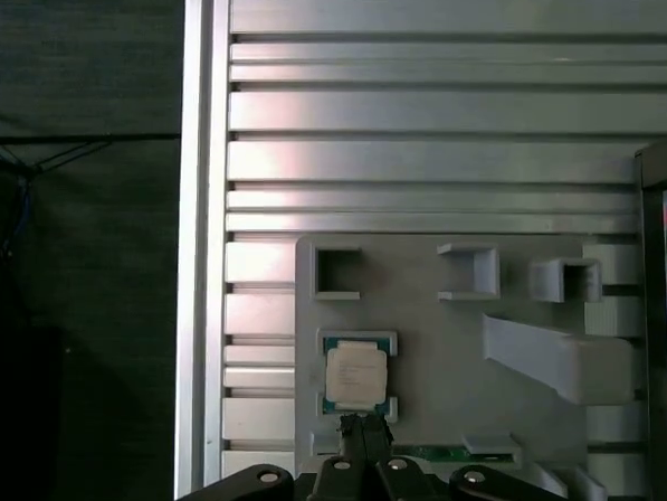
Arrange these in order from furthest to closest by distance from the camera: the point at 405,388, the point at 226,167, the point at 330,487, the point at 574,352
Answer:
the point at 226,167 → the point at 405,388 → the point at 574,352 → the point at 330,487

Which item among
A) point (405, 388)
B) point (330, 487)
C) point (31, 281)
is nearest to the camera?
point (330, 487)

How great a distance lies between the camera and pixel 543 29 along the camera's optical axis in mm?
353

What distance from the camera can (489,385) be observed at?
328 millimetres

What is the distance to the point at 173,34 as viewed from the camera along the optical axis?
1.249m

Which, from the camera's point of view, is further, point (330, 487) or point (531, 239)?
point (531, 239)

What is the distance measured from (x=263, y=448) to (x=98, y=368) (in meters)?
1.028

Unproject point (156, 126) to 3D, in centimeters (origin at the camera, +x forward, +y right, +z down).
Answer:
(122.9, -48.9, -34.2)

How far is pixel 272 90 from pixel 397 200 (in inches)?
5.27

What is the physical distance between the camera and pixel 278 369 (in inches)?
13.27

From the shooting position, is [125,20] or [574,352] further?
[125,20]

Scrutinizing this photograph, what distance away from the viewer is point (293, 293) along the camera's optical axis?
0.341m

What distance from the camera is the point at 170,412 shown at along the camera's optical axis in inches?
45.60

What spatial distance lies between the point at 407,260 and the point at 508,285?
0.259 ft

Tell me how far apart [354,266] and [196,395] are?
0.515 ft

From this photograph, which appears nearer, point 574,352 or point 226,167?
point 574,352

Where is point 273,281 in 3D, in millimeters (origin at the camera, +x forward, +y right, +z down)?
(343, -46, 24)

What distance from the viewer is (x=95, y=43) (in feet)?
4.112

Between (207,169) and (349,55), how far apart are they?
0.475ft

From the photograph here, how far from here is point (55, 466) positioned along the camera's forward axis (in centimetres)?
115.0

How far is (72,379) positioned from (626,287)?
1.281 m

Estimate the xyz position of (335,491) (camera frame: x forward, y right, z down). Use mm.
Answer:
(94, 1, 52)

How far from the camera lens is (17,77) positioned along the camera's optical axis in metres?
1.254
